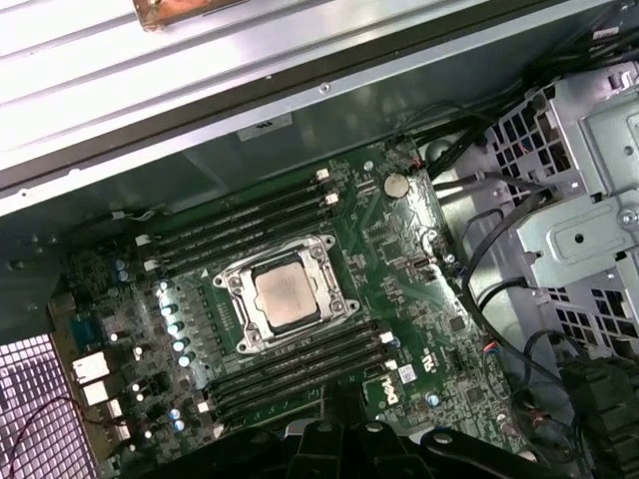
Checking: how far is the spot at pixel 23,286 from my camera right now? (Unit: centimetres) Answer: 23.5 centimetres from the camera.
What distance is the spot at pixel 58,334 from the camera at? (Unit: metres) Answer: Roughly 0.284 metres from the viewpoint.
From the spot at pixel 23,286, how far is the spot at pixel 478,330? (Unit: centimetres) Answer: About 32.4 centimetres, straight-line.
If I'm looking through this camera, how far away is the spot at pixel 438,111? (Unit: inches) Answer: 12.2 inches or so.
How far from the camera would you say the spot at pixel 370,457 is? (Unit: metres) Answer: The camera is 0.099 metres from the spot at pixel 370,457.
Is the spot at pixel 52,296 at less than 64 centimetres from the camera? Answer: yes
